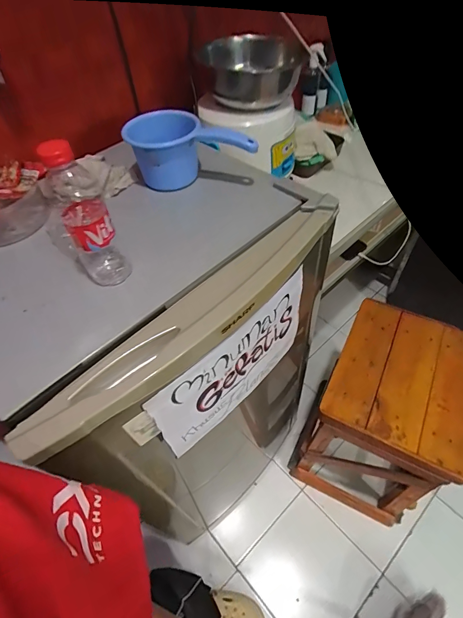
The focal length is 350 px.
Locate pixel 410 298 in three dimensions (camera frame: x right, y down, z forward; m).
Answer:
(0.737, -0.044, 1.429)

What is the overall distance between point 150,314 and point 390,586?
108.7 centimetres

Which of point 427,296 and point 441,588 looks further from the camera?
point 427,296

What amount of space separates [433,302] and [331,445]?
72.0 cm

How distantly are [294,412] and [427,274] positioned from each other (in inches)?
29.57

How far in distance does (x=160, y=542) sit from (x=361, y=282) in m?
1.28

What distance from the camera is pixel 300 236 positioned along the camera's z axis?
48.5 cm

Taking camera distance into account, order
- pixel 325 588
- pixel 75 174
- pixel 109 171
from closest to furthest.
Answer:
1. pixel 75 174
2. pixel 109 171
3. pixel 325 588

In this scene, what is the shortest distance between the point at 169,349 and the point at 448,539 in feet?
4.04

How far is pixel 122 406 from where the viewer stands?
0.37m

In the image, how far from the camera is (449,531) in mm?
1103

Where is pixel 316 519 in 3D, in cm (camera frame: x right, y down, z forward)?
(26.6, 66.0, 108.9)

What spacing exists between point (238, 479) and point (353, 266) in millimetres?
772

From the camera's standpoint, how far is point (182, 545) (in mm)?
1029

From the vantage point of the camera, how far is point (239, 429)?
1209 mm

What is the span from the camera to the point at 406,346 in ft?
2.75

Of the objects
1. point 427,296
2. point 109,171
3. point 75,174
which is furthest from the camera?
point 427,296

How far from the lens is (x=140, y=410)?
0.39 m

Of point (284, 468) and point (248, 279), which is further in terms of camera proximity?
point (284, 468)

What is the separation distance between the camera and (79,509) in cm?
22.6

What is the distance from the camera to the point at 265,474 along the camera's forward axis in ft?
3.79

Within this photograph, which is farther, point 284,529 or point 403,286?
point 403,286

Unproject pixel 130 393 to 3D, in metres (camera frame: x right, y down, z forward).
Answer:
(-0.106, 0.089, 0.363)
